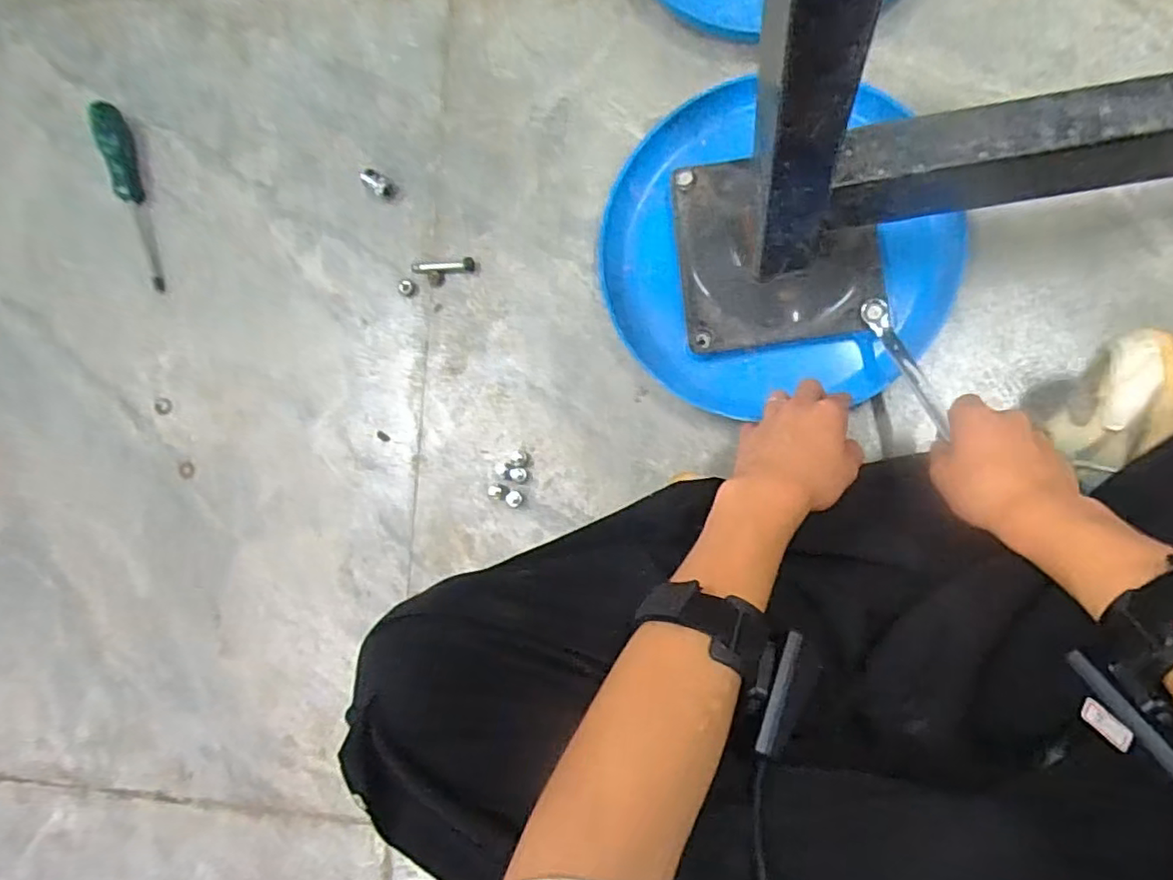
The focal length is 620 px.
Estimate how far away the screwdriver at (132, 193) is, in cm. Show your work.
Opposite edges: (93, 100), (166, 291)
Actual span across the line of sight ≈ 20.2 cm
Apparent span = √((166 - 93)² + (291 - 100)²) = 204 px
Depth = focal length × actual span / apparent span = 620 × 20.2 / 204 = 61.4 cm
